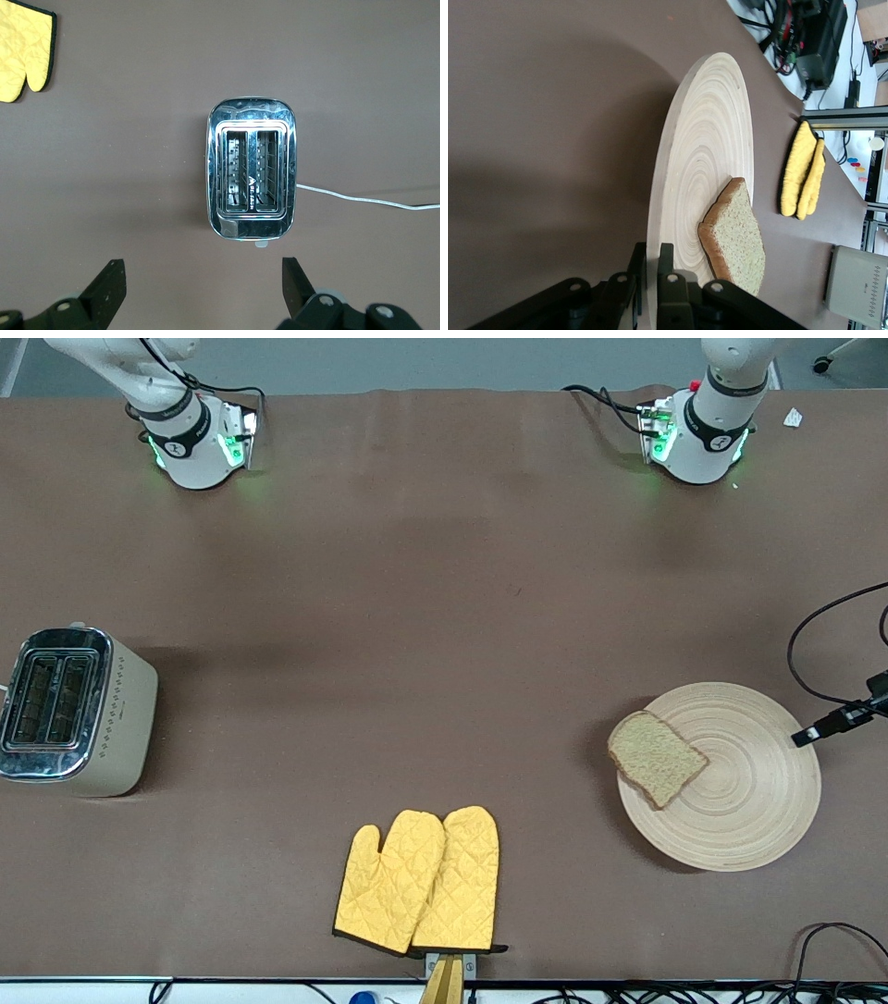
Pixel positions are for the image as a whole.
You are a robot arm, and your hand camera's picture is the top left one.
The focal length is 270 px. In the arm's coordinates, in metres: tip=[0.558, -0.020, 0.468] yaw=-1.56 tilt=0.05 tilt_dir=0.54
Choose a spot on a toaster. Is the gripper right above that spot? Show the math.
Toaster: at (251, 168)
Where the gripper would land: (218, 188)
Gap right in the picture ≈ 0.057 m
Gap up in the picture ≈ 0.034 m
Picture right, in the arm's axes = (cos(yaw), sin(yaw)) = (cos(-1.56), sin(-1.56)) = (0.011, -1.000)
Picture up, in the arm's axes = (-sin(yaw), cos(yaw)) = (1.000, 0.011)
Move = gap right * picture right + gap up * picture up = 0.057 * (0.011, -1.000) + 0.034 * (1.000, 0.011) = (0.035, -0.057) m
Target = tip + move = (0.558, -0.020) + (0.035, -0.057) = (0.593, -0.077) m
Distance to move = sqrt(0.035^2 + (-0.057)^2) = 0.067 m
Lined up (within 0.02 m)? 0.067 >= 0.02, so no
